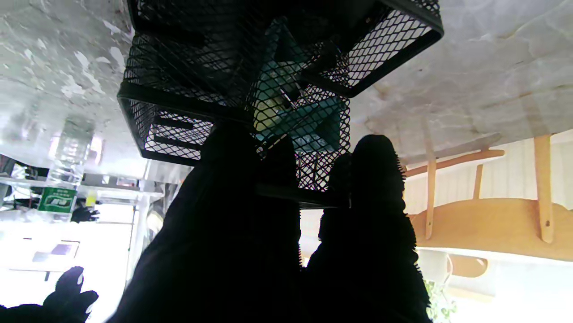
**Find the distance between pixel [478, 274] and pixel [168, 168]. Measure in mm.**
About 543 mm.

**depth of pixel [168, 168]
Measure in mm.**
About 536 mm.

**From where this photo was taken, how far away is pixel [479, 64]? Measure in mm.**
About 155 mm.

**Are the camera and pixel [478, 274] more than 400 mm apart? Return a boolean.**
False

**Say which is more distant from the camera: pixel [408, 72] or pixel [423, 109].**
Pixel [423, 109].

**Verify: pixel [120, 284] has smaller depth from the camera than pixel [94, 16]. Return a boolean.**
False

